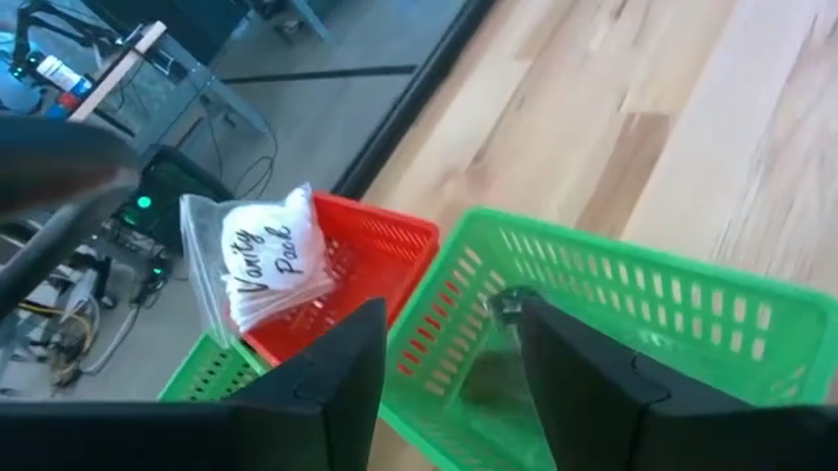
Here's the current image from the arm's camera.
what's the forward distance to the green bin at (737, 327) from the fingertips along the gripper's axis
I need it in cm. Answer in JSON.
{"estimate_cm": 4.0}
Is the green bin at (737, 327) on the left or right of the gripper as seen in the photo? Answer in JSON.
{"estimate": "right"}
